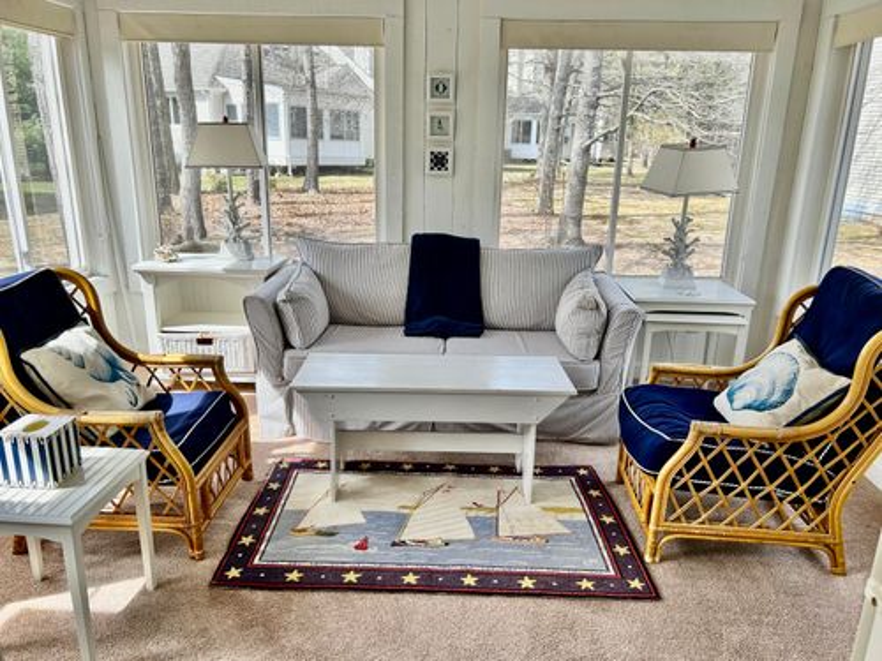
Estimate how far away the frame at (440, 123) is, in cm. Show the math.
Endpoints: (440, 111), (440, 139)
Real size ~ 15.8 cm
Size in pixels = 139 - 111 = 28 px
Focal length ~ 660 px
Depth = focal length * real size / size in pixels = 660 * 15.8 / 28 = 372.4 cm
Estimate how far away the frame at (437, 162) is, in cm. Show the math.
Endpoints: (439, 145), (439, 176)
Real size ~ 17.5 cm
Size in pixels = 176 - 145 = 31 px
Depth = focal length * real size / size in pixels = 660 * 17.5 / 31 = 372.6 cm
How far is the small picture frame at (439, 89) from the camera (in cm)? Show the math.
Endpoints: (441, 72), (440, 101)
Real size ~ 16.1 cm
Size in pixels = sqrt((441 - 440)**2 + (101 - 72)**2) = 29 px
Depth = focal length * real size / size in pixels = 660 * 16.1 / 29 = 366.4 cm
